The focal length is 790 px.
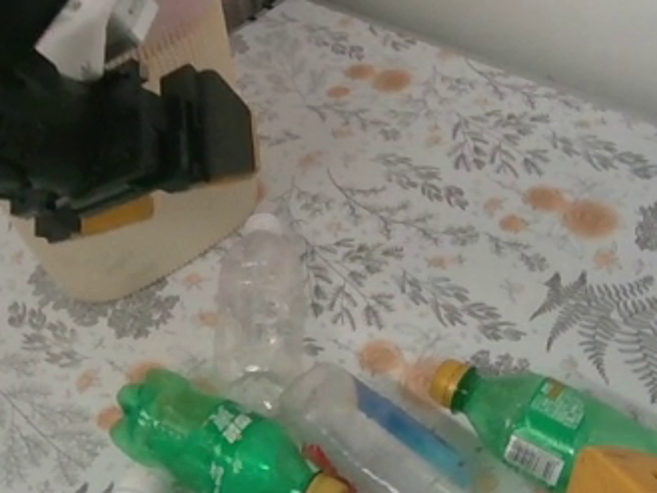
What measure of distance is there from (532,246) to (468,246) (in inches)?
1.89

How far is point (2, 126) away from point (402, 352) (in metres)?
0.339

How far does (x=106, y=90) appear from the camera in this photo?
36.4 centimetres

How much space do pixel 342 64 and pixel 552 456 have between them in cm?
50.8

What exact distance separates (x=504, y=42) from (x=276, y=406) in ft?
1.632

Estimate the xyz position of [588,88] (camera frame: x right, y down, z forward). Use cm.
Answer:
(25.5, -15.6, 78.8)

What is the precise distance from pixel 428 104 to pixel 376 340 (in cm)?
28.0

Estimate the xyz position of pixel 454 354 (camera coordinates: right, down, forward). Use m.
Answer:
(0.087, 0.075, 0.563)

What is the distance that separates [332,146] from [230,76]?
0.176m

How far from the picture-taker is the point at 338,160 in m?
0.727

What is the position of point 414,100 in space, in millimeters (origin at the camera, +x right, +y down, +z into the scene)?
(83, -143, 770)

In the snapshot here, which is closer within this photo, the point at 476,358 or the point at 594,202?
the point at 476,358

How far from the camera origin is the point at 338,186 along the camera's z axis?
27.66 inches

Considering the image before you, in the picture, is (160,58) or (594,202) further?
(594,202)

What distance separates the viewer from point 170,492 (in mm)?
519

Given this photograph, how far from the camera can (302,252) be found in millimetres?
653

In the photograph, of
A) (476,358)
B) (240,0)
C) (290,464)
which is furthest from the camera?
(240,0)

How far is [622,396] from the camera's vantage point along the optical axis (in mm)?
523

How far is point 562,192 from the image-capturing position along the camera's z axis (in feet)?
2.146

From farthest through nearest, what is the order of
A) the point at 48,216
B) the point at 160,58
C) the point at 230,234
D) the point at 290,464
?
the point at 230,234
the point at 160,58
the point at 290,464
the point at 48,216

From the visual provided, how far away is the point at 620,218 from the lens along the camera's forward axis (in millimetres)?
626

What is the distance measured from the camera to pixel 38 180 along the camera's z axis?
1.150 feet

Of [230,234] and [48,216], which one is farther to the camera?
[230,234]
